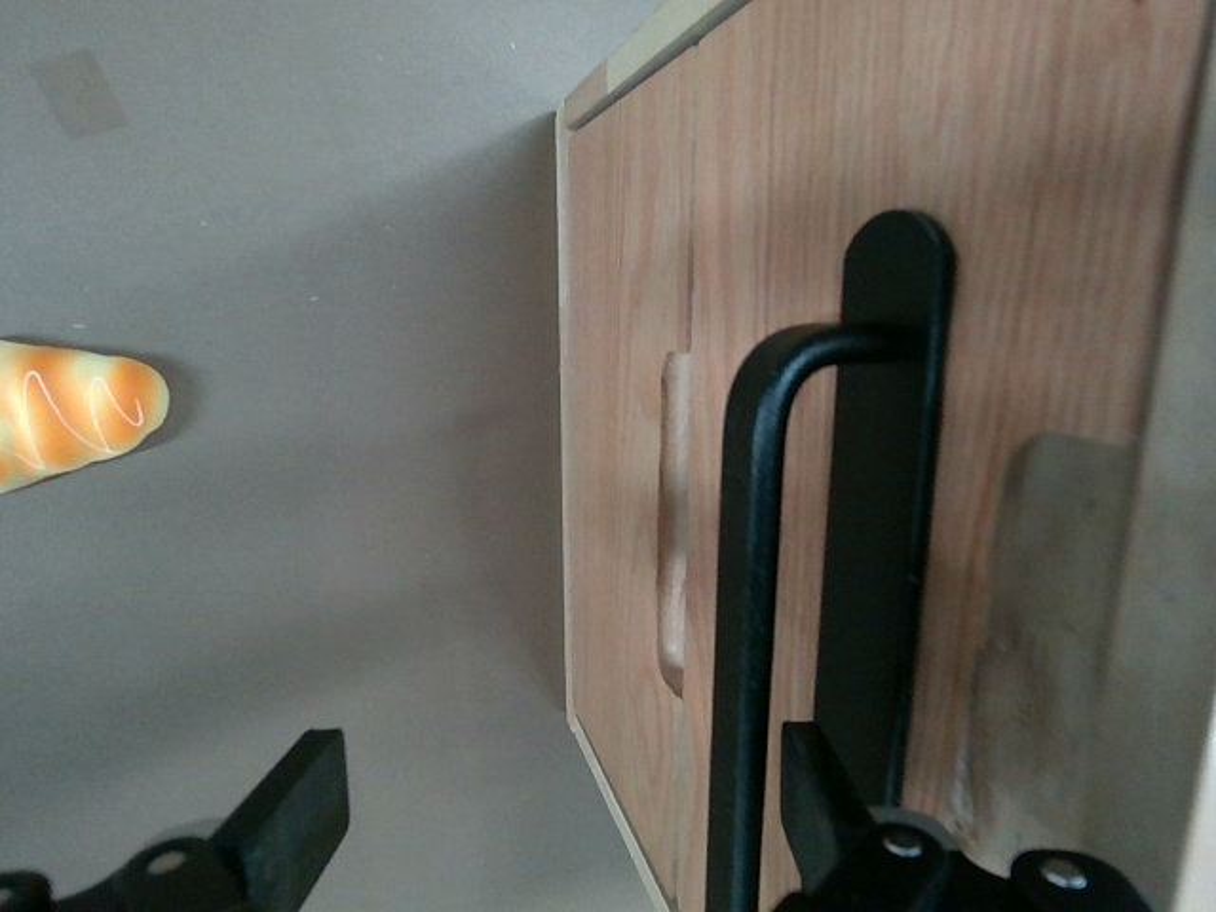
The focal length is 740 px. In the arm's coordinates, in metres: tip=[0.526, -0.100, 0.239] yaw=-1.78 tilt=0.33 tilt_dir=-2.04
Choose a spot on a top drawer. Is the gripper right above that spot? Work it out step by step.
Top drawer: pixel (627, 475)
Where the gripper would land: (444, 461)
Gap right in the image ≈ 0.065 m
Gap up in the image ≈ 0.013 m
Image right, in the arm's axes = (cos(yaw), sin(yaw)) = (cos(-1.78), sin(-1.78)) = (-0.208, -0.978)
Image up, in the arm's axes = (-sin(yaw), cos(yaw)) = (0.978, -0.208)
Move = gap right × image right + gap up × image up = 0.065 × (-0.208, -0.978) + 0.013 × (0.978, -0.208) = (-0.001, -0.066) m
Target = tip + move = (0.526, -0.100) + (-0.001, -0.066) = (0.525, -0.166) m
Distance to move = √((-0.001)² + (-0.066)²) = 0.066 m
Lined up (within 0.02 m)? 0.066 ≥ 0.02, so no
